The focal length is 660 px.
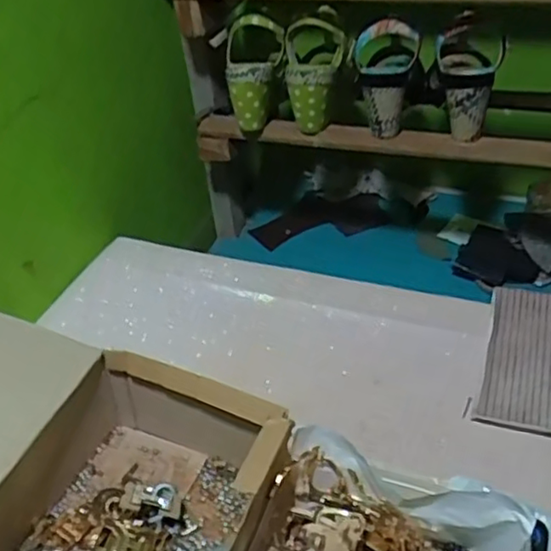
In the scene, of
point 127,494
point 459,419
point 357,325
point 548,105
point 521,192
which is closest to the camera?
point 127,494

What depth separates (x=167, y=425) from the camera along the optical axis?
24.87 inches

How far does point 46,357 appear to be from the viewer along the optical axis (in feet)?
1.932

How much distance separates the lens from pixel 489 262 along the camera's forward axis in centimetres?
97.2

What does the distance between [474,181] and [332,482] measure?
748 millimetres

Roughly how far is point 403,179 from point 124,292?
60.3 cm

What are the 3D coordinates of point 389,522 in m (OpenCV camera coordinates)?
(0.092, 0.200, 0.532)

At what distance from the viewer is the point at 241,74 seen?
2.754ft

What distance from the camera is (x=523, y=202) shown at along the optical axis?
110.0 centimetres

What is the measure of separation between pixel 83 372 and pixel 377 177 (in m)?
0.751

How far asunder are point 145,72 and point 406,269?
49.9 cm

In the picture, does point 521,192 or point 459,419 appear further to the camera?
point 521,192

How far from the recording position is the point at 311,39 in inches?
38.61

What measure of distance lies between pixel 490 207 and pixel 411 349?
53.5cm

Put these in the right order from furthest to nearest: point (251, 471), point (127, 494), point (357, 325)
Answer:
point (357, 325), point (127, 494), point (251, 471)

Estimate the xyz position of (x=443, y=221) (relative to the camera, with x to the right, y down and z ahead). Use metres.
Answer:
(0.279, -0.090, 1.106)

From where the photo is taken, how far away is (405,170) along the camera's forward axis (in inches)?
46.41

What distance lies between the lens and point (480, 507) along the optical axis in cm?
49.3

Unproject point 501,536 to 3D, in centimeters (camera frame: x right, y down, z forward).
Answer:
(16.9, 19.6, 49.3)

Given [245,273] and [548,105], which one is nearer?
[245,273]

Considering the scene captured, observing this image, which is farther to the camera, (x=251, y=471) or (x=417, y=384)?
(x=417, y=384)

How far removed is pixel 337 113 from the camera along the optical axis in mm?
983

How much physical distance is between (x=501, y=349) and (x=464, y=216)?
17.42 inches
